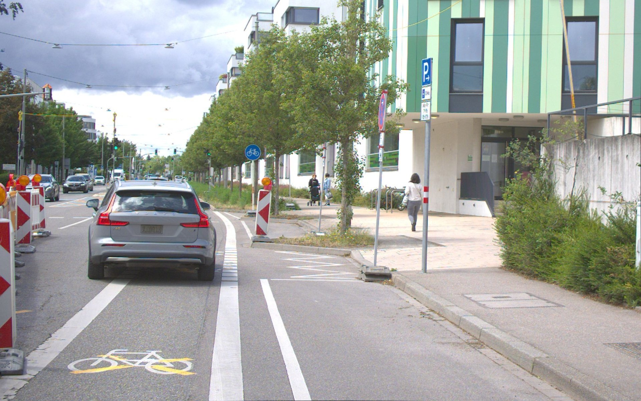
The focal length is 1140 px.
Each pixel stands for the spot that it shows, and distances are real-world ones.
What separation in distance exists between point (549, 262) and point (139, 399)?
30.5 feet

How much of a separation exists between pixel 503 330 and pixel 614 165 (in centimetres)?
525

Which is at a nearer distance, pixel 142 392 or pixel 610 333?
pixel 142 392

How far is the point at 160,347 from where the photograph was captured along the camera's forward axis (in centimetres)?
1071

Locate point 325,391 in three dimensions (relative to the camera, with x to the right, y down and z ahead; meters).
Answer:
(0.06, 1.45, 8.57)

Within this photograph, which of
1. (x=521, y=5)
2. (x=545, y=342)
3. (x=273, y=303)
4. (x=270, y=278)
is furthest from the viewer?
(x=521, y=5)

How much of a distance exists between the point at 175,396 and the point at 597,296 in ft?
24.5

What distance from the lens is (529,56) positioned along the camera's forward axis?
38610 mm

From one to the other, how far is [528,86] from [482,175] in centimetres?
452

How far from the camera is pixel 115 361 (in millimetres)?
9890

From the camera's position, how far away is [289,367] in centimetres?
960

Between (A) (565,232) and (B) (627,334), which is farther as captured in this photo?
(A) (565,232)

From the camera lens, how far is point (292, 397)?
27.4ft

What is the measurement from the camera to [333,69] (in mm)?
26633

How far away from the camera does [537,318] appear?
1235 centimetres

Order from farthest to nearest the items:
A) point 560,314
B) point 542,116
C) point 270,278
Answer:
point 542,116 > point 270,278 > point 560,314

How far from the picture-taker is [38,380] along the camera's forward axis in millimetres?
8876

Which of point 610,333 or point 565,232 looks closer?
point 610,333

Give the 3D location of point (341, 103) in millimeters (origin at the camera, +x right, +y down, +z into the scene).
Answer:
(513, -2101, 25910)

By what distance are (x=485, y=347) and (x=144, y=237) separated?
6159 mm

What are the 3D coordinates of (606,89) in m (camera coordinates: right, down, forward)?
(9.60, -3.54, 38.13)

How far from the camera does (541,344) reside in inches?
412

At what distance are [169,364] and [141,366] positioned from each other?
236 millimetres
